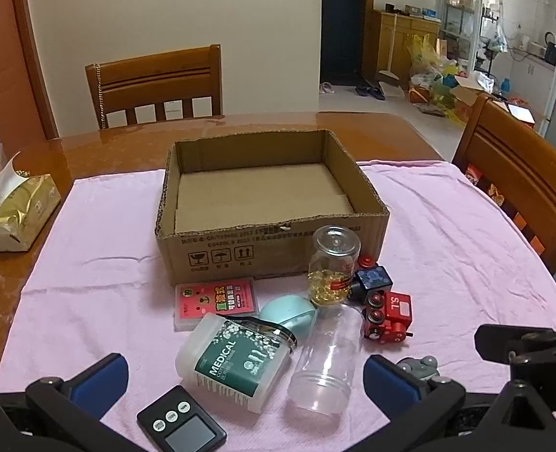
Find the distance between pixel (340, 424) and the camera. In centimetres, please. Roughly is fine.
27 centimetres.
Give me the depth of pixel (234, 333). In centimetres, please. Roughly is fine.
30 centimetres.
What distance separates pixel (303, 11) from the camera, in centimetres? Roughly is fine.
191 centimetres.
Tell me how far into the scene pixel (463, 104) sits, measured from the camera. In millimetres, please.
2923 millimetres.
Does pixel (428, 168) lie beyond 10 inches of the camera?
Yes.
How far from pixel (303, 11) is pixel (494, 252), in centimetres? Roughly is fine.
198 centimetres.
